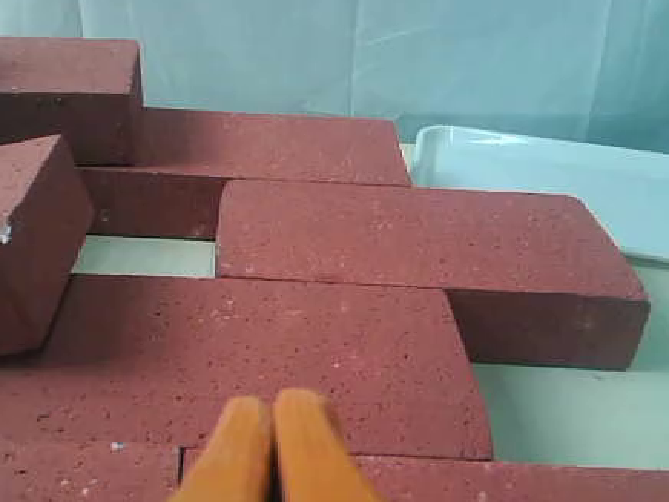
The spot at (547, 125) sits 73.1 cm from the camera.
The spot at (646, 204) lies at roughly 63.0 cm from the camera.
As far as I can tell, the spot at (562, 453) is 38.5 cm from the camera.
Behind the spot at (5, 381), at a greater camera distance, sits the spot at (287, 23), by 35.9 cm.
The spot at (504, 54) is more remote from the camera than the spot at (112, 332) by 34.3 cm.
